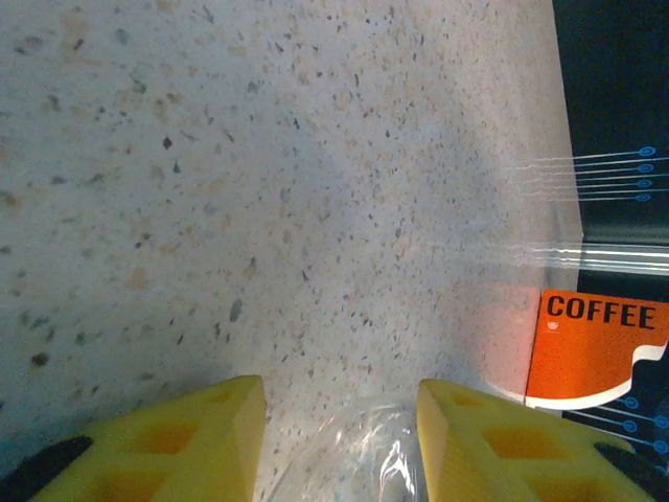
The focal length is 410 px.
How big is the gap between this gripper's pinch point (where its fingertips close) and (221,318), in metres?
0.03

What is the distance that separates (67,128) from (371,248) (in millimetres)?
101

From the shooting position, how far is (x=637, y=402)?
654 mm

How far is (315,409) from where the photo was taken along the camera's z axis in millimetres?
126

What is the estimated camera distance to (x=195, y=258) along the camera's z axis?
0.294ft

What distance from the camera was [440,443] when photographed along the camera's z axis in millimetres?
75

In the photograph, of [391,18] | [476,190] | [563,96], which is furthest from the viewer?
[563,96]

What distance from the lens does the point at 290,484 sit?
0.389 ft

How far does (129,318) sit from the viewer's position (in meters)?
0.08

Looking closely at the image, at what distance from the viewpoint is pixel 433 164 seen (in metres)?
0.19

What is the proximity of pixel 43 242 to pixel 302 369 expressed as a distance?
0.250 feet

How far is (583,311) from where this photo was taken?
398 millimetres

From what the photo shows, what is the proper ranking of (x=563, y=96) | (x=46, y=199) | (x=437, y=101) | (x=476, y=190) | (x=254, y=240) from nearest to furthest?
1. (x=46, y=199)
2. (x=254, y=240)
3. (x=437, y=101)
4. (x=476, y=190)
5. (x=563, y=96)

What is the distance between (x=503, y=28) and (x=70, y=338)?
30.2 cm

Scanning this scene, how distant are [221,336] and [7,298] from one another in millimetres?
43

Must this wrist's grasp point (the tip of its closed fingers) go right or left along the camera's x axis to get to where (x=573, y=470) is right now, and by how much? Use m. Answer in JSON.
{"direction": "right", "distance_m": 0.032}

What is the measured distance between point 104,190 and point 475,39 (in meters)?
0.22

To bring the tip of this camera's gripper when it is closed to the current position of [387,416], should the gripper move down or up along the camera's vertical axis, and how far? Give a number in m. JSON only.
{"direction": "down", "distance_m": 0.033}

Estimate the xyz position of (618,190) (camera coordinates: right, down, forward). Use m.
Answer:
(0.435, -0.091, 0.616)

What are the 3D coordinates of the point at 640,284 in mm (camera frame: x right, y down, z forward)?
(550, 62, 724)

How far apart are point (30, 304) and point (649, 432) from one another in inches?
32.69

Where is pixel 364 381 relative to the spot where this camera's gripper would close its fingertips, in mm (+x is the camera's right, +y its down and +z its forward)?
(10, 14, 56)

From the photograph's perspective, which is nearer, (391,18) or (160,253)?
(160,253)

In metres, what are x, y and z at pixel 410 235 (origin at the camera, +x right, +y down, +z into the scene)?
(0.032, -0.006, 0.173)

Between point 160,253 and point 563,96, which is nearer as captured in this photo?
point 160,253

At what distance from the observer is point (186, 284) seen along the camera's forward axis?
8.8 centimetres

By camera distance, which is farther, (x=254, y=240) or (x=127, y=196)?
(x=254, y=240)
